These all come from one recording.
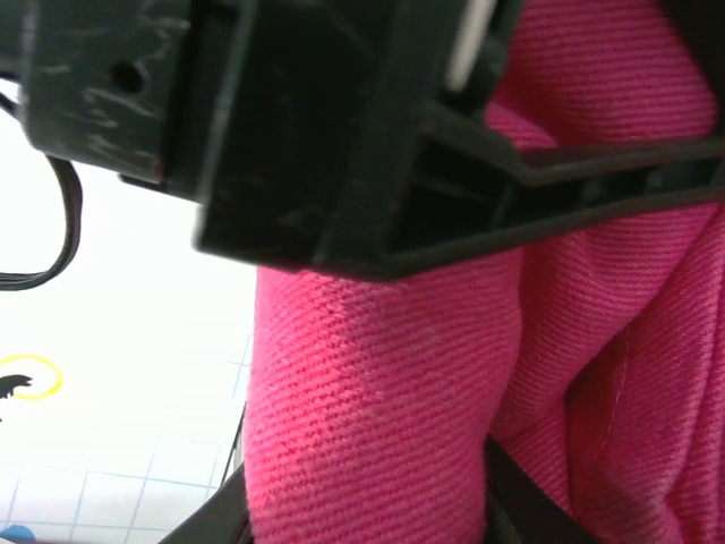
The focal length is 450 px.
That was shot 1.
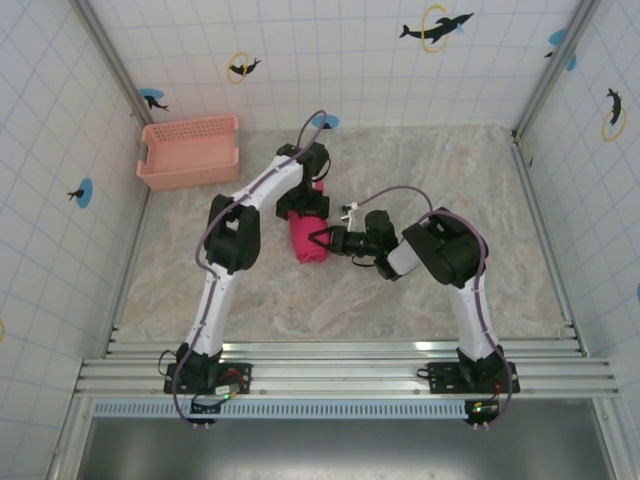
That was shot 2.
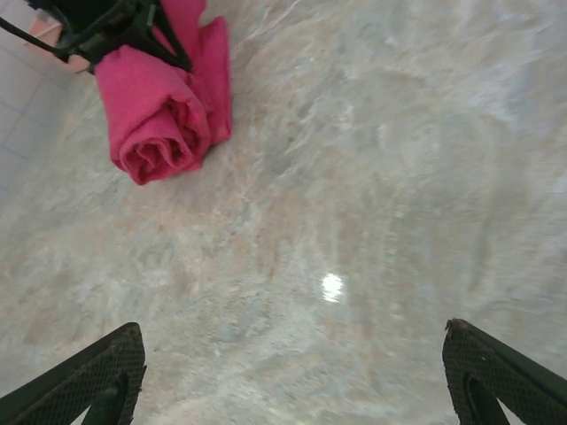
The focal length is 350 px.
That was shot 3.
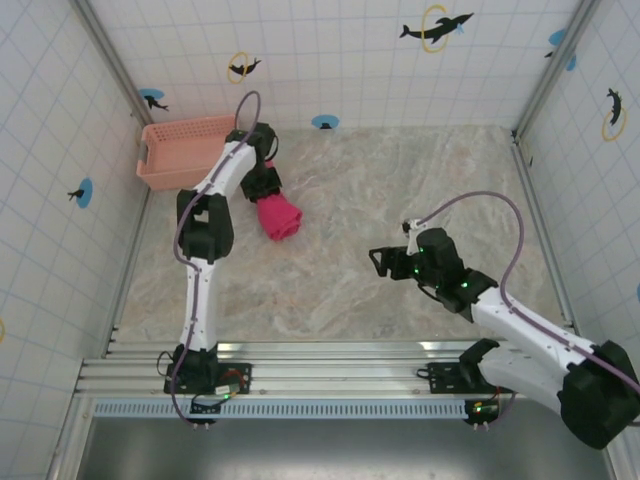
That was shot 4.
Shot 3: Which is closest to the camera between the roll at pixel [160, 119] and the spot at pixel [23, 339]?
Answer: The roll at pixel [160, 119].
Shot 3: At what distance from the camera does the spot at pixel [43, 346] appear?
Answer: Around 0.357 meters.
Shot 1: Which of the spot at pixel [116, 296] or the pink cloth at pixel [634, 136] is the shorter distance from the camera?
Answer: Going with the pink cloth at pixel [634, 136].
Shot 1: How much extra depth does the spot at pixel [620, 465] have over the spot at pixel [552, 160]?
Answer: The spot at pixel [620, 465] is 0.037 meters farther back.
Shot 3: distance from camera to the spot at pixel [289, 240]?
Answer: The camera is 0.260 meters from the spot at pixel [289, 240].
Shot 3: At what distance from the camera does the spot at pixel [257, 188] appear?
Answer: It's roughly 0.296 meters from the lens.
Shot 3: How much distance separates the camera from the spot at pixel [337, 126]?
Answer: Estimated at 0.279 meters.
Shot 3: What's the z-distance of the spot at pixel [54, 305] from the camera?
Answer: I'd estimate 0.377 meters.
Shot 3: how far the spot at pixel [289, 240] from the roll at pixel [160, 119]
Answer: Looks like 0.150 meters.
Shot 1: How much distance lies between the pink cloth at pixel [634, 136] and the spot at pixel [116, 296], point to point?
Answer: Roughly 0.648 meters in a straight line.
